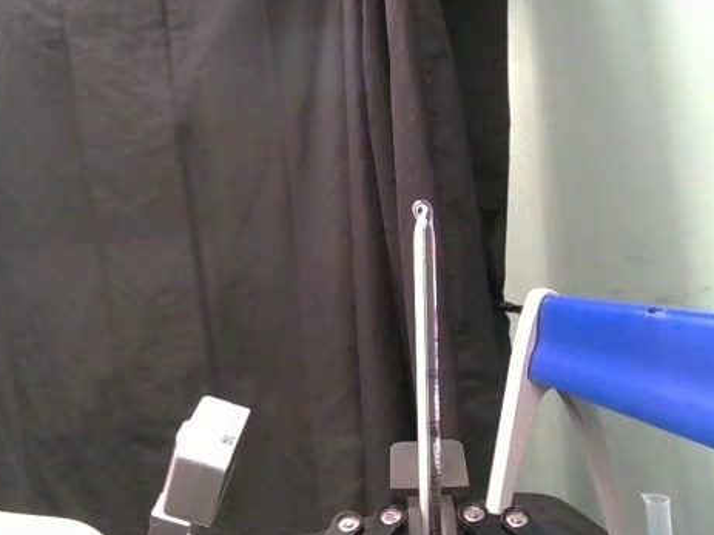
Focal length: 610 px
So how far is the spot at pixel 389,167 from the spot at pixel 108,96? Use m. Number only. 0.588
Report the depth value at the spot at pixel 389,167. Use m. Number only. 0.967
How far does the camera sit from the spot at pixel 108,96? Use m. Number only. 1.169
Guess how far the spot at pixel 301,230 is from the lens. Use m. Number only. 1.168
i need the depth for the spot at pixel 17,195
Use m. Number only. 1.178
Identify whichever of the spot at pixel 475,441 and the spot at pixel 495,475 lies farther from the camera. spot at pixel 475,441
